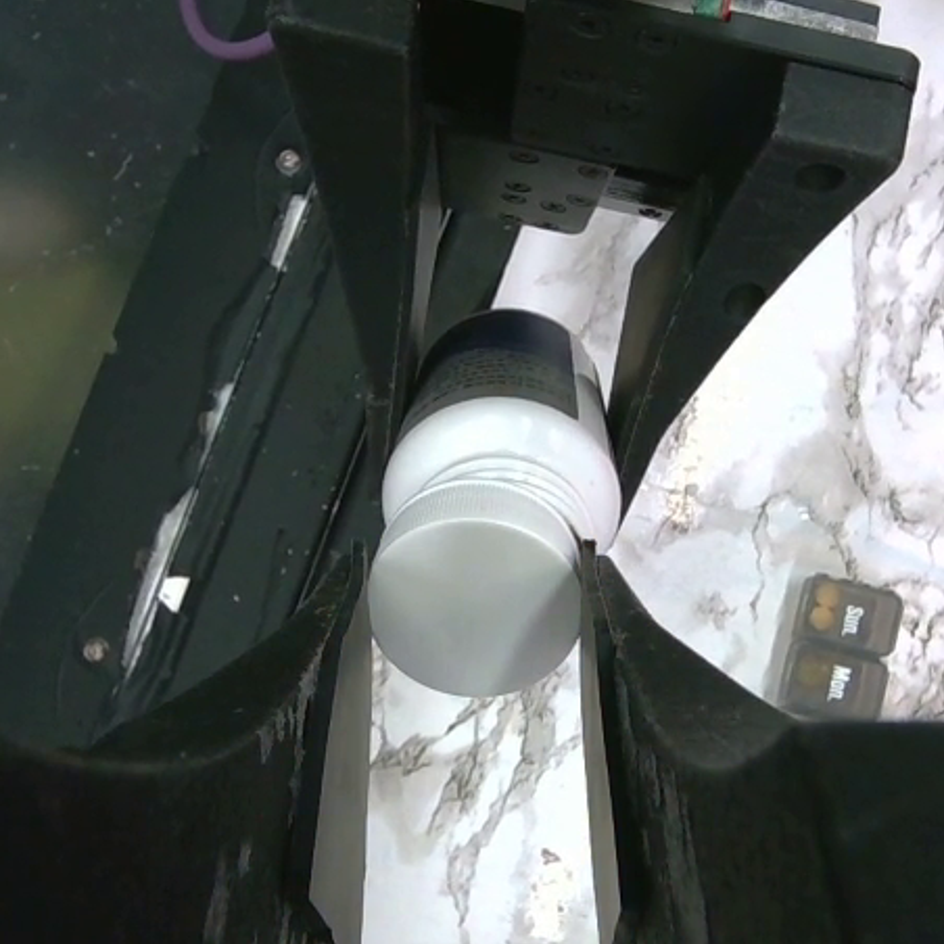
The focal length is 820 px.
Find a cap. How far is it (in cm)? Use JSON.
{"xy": [475, 577], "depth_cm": 14.0}
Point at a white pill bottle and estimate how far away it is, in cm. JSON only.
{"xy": [502, 479], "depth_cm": 15.0}
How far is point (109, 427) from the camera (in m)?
0.373
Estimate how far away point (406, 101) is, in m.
0.126
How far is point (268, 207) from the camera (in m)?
0.381
